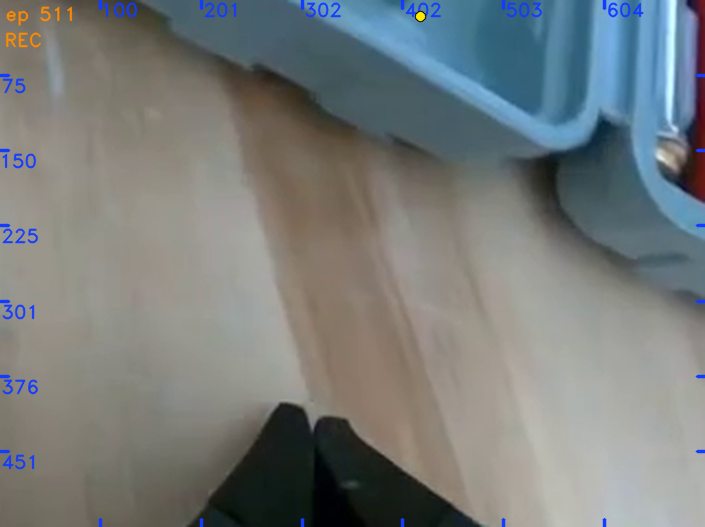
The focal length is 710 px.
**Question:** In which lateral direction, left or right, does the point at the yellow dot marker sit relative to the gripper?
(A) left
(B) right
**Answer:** B

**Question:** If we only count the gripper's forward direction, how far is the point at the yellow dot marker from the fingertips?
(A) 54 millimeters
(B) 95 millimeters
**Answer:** A

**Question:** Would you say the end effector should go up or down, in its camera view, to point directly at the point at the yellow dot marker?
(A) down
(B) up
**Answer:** B

